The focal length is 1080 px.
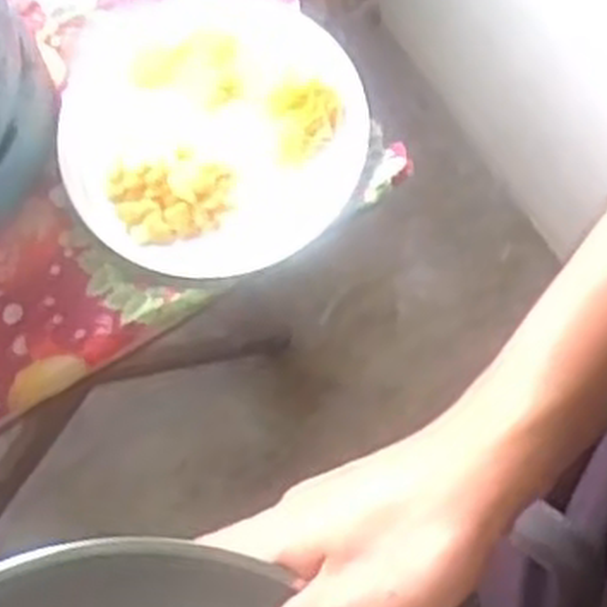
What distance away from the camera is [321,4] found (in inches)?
59.54

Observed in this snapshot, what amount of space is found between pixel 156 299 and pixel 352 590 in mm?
392

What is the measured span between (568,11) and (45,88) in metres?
0.56

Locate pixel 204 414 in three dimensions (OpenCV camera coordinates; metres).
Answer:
(-0.114, 0.128, 1.263)

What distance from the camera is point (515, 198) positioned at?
1.46 m

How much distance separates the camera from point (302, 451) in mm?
1226

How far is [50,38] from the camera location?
0.79 meters

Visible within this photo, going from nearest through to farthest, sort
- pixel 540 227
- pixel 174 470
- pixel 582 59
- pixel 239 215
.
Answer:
pixel 239 215 < pixel 582 59 < pixel 174 470 < pixel 540 227

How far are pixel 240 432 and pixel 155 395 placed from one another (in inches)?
4.49

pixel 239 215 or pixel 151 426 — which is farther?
pixel 151 426

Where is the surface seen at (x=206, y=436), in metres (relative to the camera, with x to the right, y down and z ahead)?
(-0.111, 0.151, 1.247)

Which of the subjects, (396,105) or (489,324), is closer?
(489,324)

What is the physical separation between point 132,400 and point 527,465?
3.211ft

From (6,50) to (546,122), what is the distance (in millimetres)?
759

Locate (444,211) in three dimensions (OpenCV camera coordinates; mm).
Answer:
(194, -126, 1482)

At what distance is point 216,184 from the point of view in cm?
71.8

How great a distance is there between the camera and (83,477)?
4.085 feet

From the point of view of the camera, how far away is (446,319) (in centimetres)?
132.9

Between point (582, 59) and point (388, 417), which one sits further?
point (388, 417)

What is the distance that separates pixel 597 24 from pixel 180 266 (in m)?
0.52

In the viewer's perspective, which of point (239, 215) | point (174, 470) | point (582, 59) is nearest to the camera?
point (239, 215)

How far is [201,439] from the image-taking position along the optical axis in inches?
48.93

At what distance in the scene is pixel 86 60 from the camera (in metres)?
0.78
